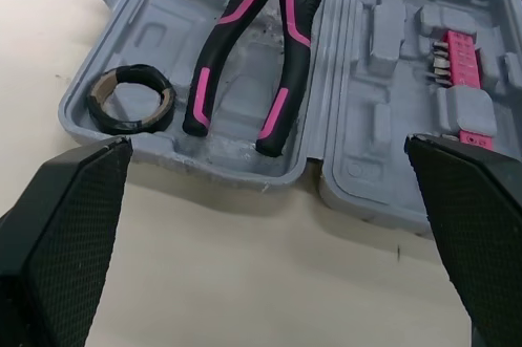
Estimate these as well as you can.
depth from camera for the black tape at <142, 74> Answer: ~8.4 in
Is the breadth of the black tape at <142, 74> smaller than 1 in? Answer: No
